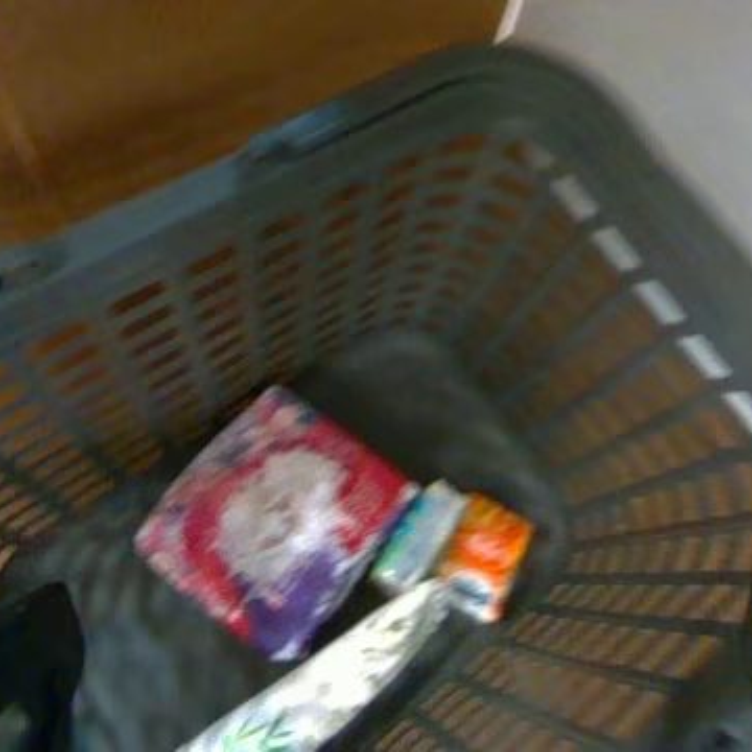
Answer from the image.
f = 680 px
- the orange packet seen at 487,546 side relative to gripper (left/right): right
- lateral move to align with the grey basket seen at 454,209 (cm): 2 to the right
- TCP advance needed to reach the grey basket seen at 454,209 (cm): 33
- the orange packet seen at 487,546 forward distance from tips along the approach axis (cm): 30
